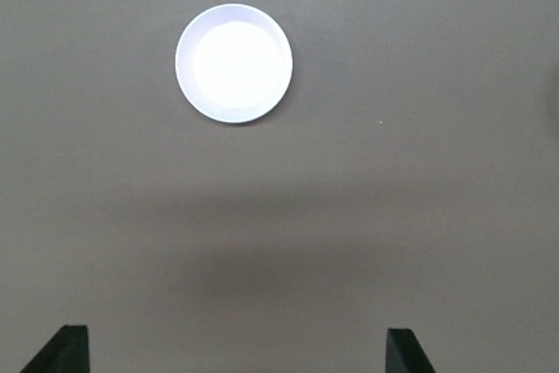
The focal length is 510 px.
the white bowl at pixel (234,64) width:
12.3 cm
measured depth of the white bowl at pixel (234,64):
54.9 cm
